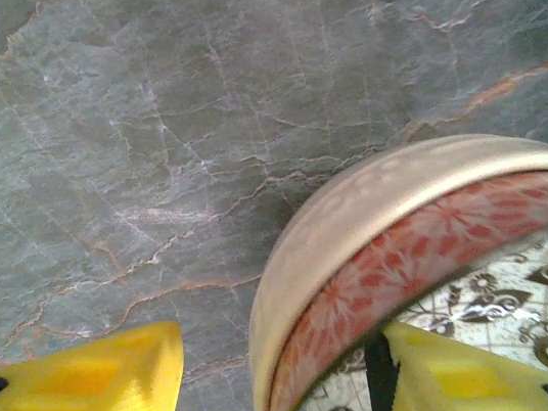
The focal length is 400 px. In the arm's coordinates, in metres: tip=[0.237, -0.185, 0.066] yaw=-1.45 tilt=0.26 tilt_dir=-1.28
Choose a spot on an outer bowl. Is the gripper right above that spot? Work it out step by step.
Outer bowl: at (369, 198)
Spot straight below the gripper: (273, 341)
Error right in the picture ≈ 0.022 m
Error up in the picture ≈ 0.033 m
Picture right, in the arm's axes = (cos(yaw), sin(yaw)) = (cos(-1.45), sin(-1.45)) = (0.121, -0.993)
Picture up, in the arm's axes = (-sin(yaw), cos(yaw)) = (0.993, 0.121)
Move = error right · picture right + error up · picture up = 0.022 · (0.121, -0.993) + 0.033 · (0.993, 0.121) = (0.035, -0.018) m
Target = tip + move = (0.237, -0.185) + (0.035, -0.018) = (0.272, -0.203) m
Length of the move = √(0.035² + (-0.018)²) = 0.039 m
Lined up (within 0.02 m)? 0.039 ≥ 0.02, so no
